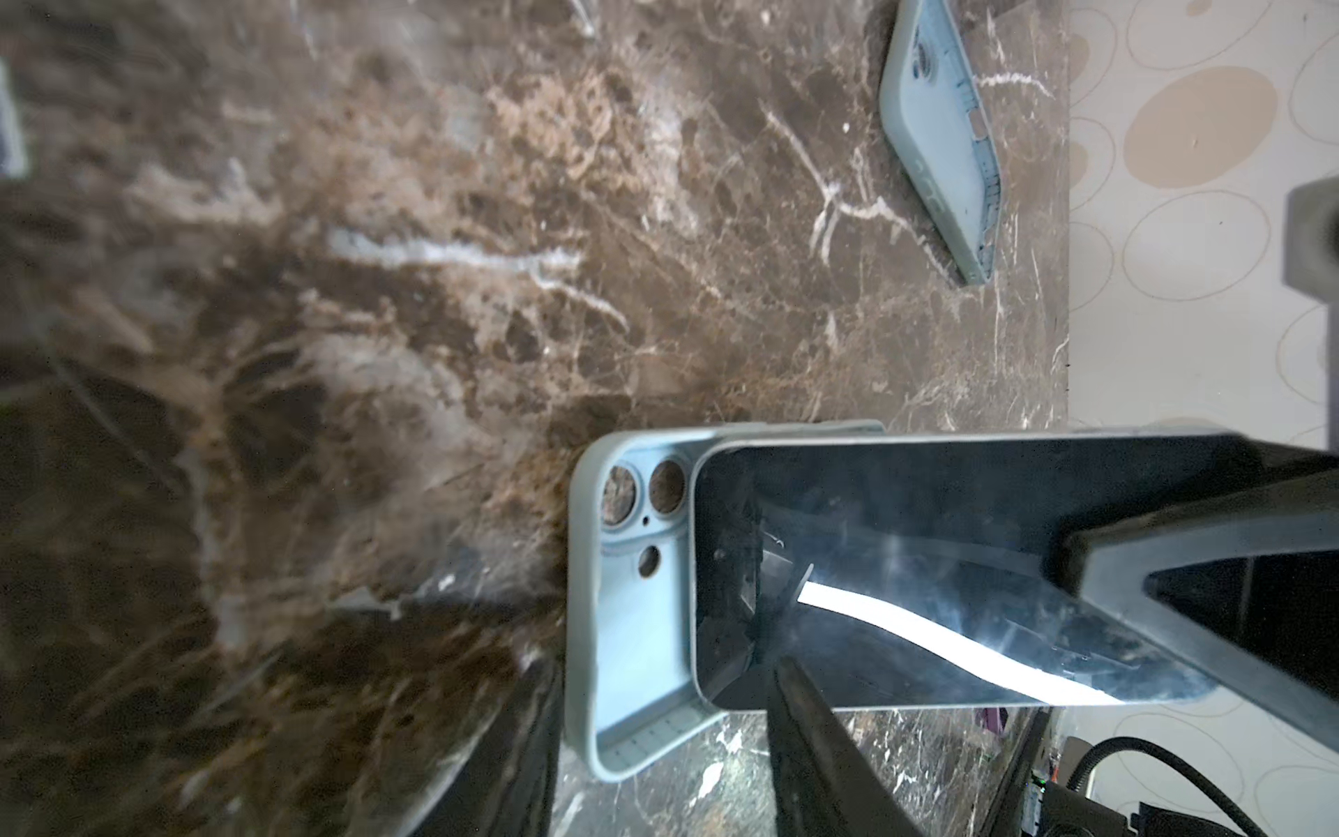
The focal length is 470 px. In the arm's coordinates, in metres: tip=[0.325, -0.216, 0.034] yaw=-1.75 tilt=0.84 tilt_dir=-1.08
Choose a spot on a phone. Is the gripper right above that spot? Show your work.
Phone: pixel (881, 553)
Where the gripper would land: (600, 651)
Error right in the picture ≈ 0.057 m
Error up in the picture ≈ 0.020 m
Picture right, in the arm's axes = (cos(yaw), sin(yaw)) = (cos(-1.75), sin(-1.75)) = (-0.178, -0.984)
Picture up, in the arm's axes = (-sin(yaw), cos(yaw)) = (0.984, -0.178)
Move = error right × picture right + error up × picture up = 0.057 × (-0.178, -0.984) + 0.020 × (0.984, -0.178) = (0.010, -0.060) m
Goal = tip + move = (0.325, -0.216) + (0.010, -0.060) = (0.335, -0.276) m
Distance to move = √(0.010² + (-0.060)²) = 0.061 m
Lined up (within 0.02 m)? 0.061 ≥ 0.02, so no
